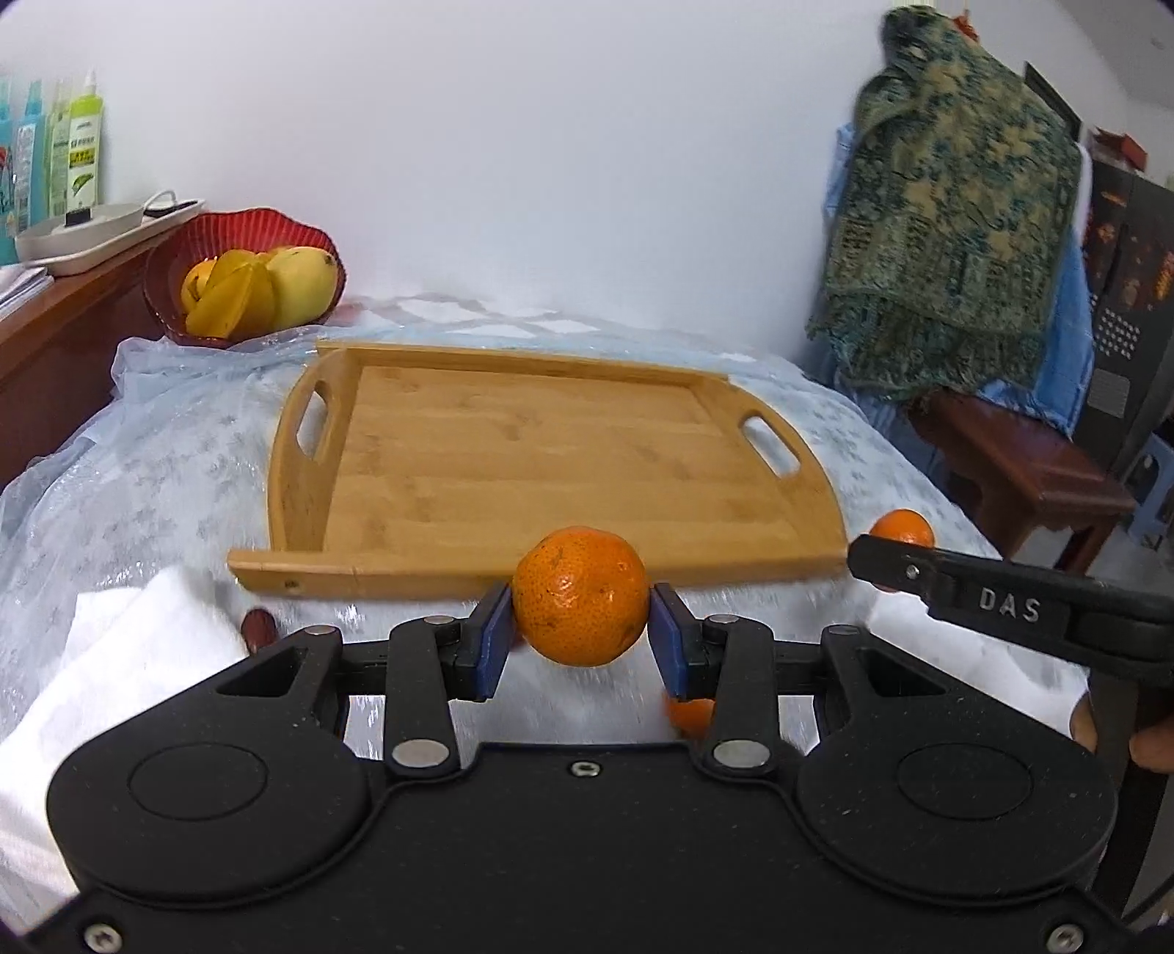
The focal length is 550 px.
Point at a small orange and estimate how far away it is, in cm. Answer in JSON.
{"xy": [580, 588], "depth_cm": 13.5}
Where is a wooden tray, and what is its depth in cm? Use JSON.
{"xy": [450, 459], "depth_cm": 35.0}
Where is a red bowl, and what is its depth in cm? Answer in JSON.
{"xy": [254, 230], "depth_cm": 49.7}
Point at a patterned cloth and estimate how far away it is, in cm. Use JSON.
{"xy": [955, 210], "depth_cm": 66.7}
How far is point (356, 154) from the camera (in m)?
0.59
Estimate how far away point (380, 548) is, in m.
0.27
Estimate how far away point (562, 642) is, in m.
0.13
